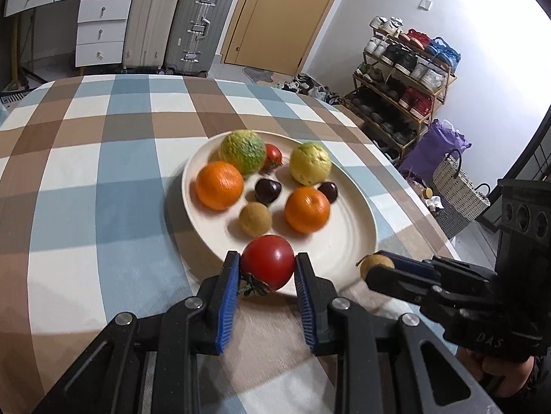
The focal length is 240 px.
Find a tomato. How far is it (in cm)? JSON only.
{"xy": [268, 266], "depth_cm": 11.2}
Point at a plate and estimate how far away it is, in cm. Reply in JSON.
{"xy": [353, 240], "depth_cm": 23.4}
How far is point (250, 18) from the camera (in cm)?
169.6
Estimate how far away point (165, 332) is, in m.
0.060
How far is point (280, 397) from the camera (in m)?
0.115
